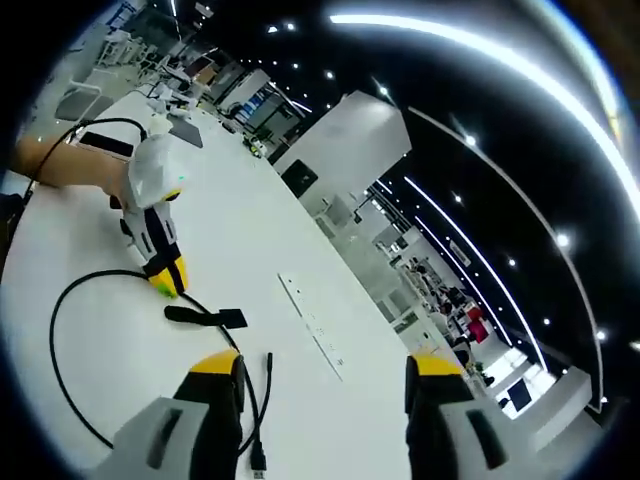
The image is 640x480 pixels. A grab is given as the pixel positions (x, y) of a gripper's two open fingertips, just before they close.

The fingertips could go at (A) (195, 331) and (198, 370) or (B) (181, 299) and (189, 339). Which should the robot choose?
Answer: B

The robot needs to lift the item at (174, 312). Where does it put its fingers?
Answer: [[184, 306], [189, 331]]

